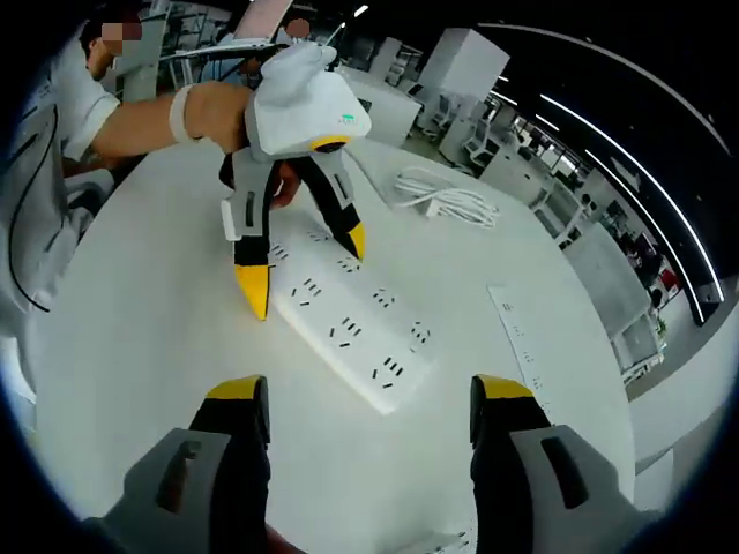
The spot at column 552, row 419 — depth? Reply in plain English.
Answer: Along the camera's viewing axis, the spot at column 552, row 419 is 224 mm out.
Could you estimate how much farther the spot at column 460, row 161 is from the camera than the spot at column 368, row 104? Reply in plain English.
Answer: The distance from the camera to the spot at column 460, row 161 exceeds that to the spot at column 368, row 104 by 1464 mm.
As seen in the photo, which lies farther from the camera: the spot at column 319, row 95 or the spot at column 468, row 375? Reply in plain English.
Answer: For the spot at column 319, row 95 versus the spot at column 468, row 375, the deeper object is the spot at column 468, row 375.
